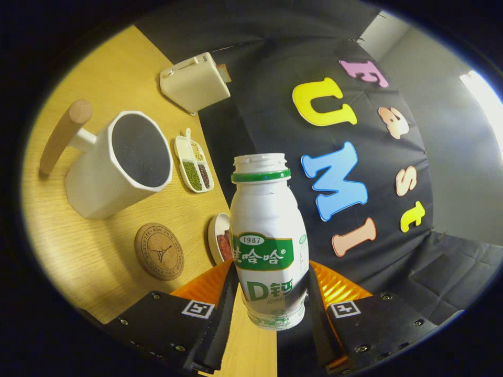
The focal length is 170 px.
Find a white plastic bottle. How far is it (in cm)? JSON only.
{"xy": [268, 235], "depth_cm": 9.5}
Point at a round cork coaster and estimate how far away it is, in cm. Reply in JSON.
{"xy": [160, 251], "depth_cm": 18.6}
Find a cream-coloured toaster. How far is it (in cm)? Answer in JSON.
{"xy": [195, 82], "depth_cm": 34.0}
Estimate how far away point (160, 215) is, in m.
0.237
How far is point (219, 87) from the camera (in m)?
0.427
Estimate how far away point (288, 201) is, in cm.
10.5
